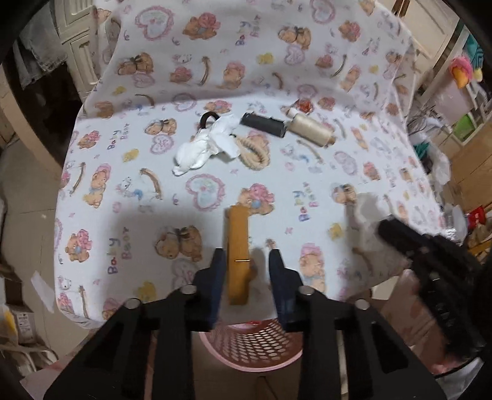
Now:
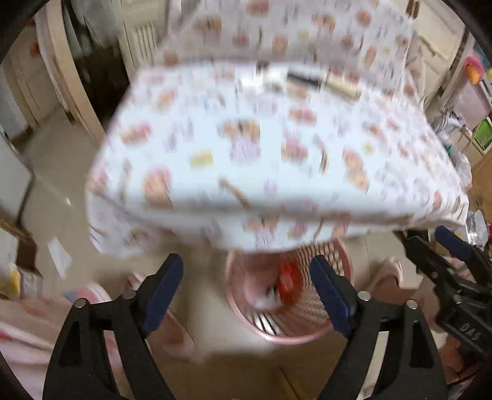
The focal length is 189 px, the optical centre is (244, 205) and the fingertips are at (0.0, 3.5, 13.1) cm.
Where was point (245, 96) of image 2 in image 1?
[184, 170]
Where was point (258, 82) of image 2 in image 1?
[200, 148]
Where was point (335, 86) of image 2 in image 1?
[303, 133]
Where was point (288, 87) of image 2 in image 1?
[241, 140]
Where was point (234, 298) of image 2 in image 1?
[215, 349]
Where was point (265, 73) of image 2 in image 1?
[211, 129]
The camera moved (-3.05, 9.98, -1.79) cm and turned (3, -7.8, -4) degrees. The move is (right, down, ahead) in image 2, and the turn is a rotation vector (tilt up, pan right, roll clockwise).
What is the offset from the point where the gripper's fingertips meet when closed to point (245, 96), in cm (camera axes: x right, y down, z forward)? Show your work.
Match in image 1: (184, 170)
Lens distortion: too large to triangulate
Depth by eye ≈ 18.5 cm
Right of the camera ≈ 0.1 cm
Down from the camera ≈ -12.1 cm
Offset = (right, down, depth) - fingertips = (0.1, -12.1, 18.5) - (0.0, 3.5, 13.1) = (0.1, -15.6, 5.4) cm
If I closed now, would that point be between the fingertips? no
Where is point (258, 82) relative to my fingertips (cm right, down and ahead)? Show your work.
Match in image 1: (200, 148)
Lens distortion: too large to triangulate
Depth by eye ≈ 18.1 cm
Right of the camera ≈ 1.5 cm
Down from the camera ≈ -13.8 cm
Offset = (right, down, depth) - fingertips = (1.5, -13.8, 18.1) - (0.0, 3.5, 13.1) = (1.5, -17.3, 5.0) cm
If I closed now, would that point be between the fingertips? no
